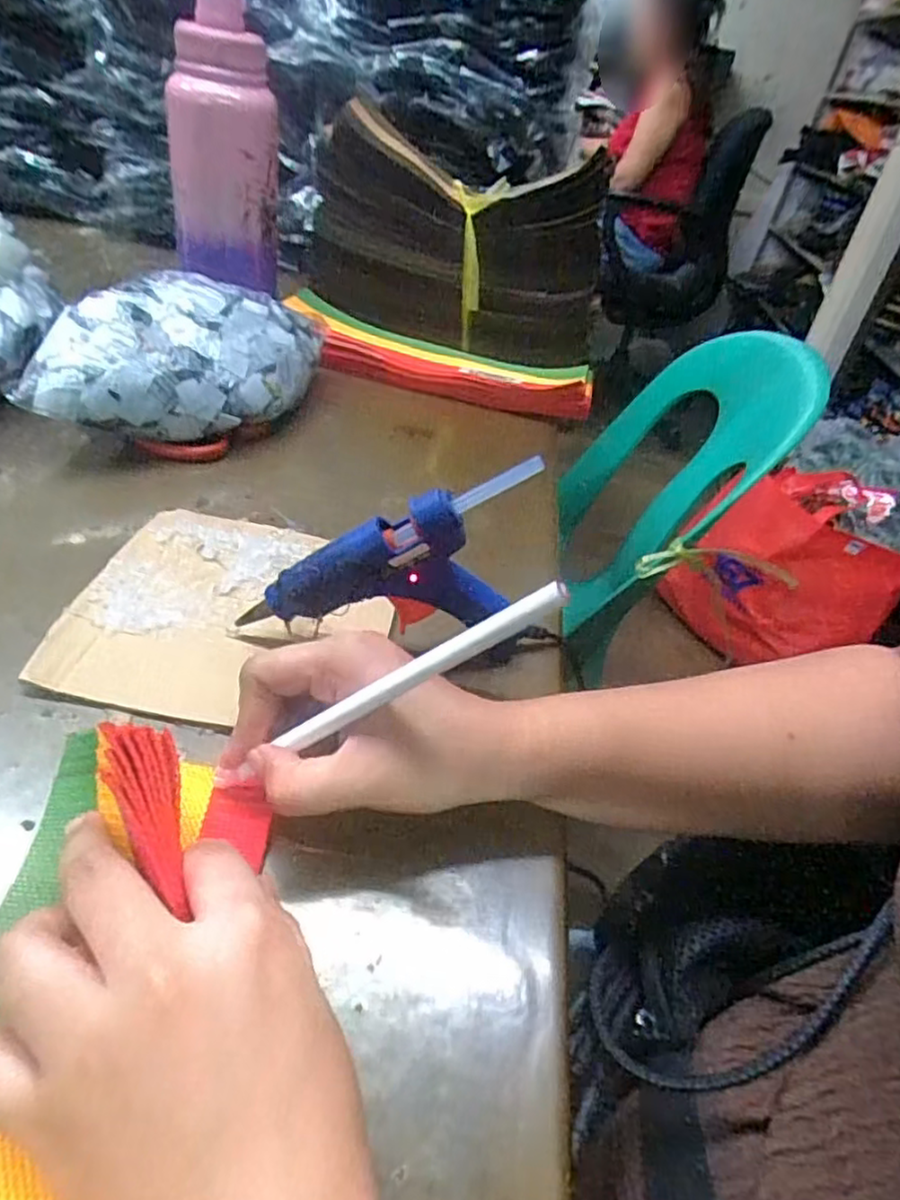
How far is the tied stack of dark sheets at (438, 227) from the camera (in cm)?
68.9
